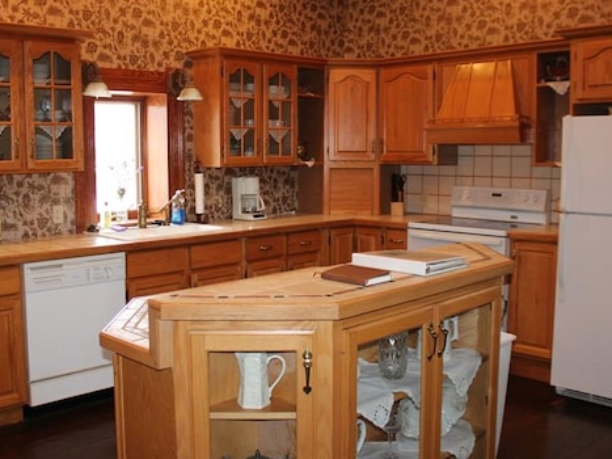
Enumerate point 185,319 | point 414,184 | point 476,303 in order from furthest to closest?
point 414,184
point 476,303
point 185,319

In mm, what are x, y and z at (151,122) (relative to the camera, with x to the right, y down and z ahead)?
(-1153, -797, 5260)

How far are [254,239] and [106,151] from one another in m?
1.23

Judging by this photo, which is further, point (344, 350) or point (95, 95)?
point (95, 95)

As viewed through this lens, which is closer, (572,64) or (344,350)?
(344,350)

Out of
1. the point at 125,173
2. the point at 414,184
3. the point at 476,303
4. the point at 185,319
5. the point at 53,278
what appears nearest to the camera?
the point at 185,319

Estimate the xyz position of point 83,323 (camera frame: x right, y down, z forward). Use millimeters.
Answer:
(-1291, 543, 4087)

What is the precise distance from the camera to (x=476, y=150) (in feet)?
18.5

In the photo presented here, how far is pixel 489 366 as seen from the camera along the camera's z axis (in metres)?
2.85

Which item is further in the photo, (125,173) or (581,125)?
(125,173)

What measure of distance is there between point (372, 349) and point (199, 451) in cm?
72

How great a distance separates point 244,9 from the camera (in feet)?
18.6

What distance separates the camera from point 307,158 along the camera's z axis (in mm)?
5996

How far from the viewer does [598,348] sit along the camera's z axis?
4.27 metres

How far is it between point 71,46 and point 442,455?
315cm

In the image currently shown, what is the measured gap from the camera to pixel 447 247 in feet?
10.3

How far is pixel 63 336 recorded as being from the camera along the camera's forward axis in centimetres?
401

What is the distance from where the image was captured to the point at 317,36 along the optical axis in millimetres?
6314

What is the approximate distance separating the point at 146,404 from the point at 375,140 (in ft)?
12.8

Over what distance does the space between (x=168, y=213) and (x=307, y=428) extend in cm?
334

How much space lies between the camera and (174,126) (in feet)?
17.1

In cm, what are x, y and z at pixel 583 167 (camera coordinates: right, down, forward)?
(160, -36, 421)

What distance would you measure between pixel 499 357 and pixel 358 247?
2693 millimetres
